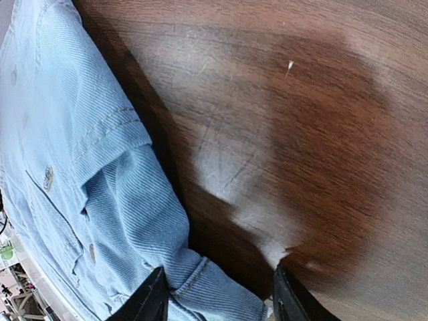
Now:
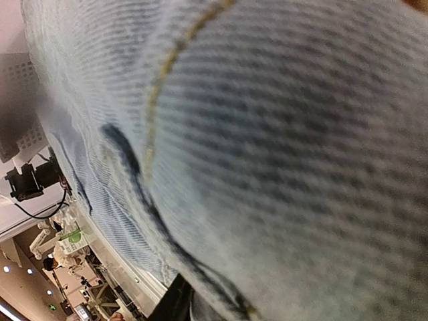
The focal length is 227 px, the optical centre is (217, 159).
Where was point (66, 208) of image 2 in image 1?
[4, 228]
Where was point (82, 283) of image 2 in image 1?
[3, 291]
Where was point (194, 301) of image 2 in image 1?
on the gripper
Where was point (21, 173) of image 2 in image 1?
out of view
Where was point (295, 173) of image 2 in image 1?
out of view
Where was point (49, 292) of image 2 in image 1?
out of view
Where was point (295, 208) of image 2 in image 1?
out of view
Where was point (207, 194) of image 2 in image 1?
out of view
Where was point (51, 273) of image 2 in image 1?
out of view
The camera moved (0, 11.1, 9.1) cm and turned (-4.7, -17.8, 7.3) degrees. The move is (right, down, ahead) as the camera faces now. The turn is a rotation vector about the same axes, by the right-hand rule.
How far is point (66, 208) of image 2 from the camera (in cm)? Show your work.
In image 1: (4, 228)
Lens distortion: too large to triangulate
Estimated depth ≈ 74.7 cm
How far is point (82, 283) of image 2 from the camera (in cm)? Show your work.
In image 1: (3, 291)
Lens distortion: too large to triangulate
Estimated depth ≈ 310.7 cm
